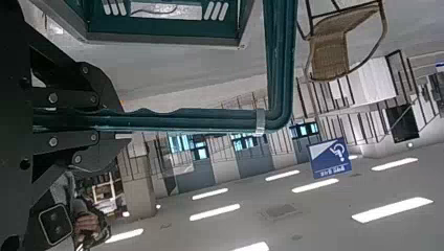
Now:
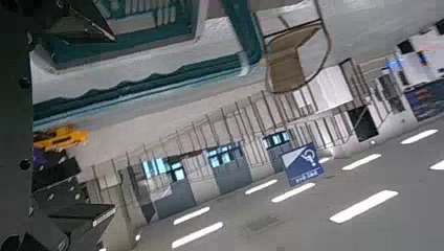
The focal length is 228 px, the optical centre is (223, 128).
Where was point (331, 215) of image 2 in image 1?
[354, 214]
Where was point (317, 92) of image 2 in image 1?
[357, 84]
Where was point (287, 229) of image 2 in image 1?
[305, 220]
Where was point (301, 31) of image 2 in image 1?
[353, 14]
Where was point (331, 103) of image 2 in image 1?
[370, 97]
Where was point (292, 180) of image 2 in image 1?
[317, 173]
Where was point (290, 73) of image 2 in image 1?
[334, 60]
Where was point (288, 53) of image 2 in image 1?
[335, 38]
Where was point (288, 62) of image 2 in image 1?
[334, 47]
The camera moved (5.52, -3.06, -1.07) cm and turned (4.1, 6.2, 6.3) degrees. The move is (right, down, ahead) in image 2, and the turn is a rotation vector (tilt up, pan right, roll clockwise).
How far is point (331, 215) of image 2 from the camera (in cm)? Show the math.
In image 1: (354, 214)
Lens distortion: small
With the camera's turn undone = (354, 214) rotated by (-4.1, -6.2, -6.3) degrees = (335, 214)
Shift in x = 335 - 331 = 4 px, too small to triangulate
Depth by eye ≈ 375.9 cm
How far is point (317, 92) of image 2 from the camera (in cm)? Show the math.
In image 1: (357, 84)
Lens distortion: small
With the camera's turn undone = (357, 84) rotated by (-4.1, -6.2, -6.3) degrees = (320, 90)
Shift in x = 320 - 317 = 3 px, too small to triangulate
Depth by eye ≈ 513.9 cm
